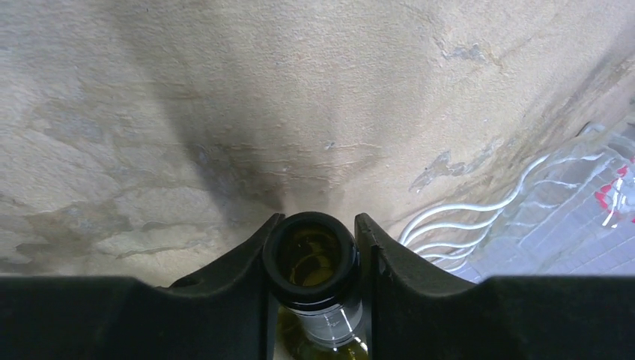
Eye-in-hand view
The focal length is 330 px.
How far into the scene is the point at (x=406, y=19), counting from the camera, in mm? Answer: 98 mm
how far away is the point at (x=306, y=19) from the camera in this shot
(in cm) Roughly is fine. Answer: 9 cm
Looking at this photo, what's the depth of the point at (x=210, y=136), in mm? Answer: 104 mm
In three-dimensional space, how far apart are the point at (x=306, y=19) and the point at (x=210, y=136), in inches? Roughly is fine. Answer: 2 in
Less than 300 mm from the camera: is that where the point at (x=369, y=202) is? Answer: yes
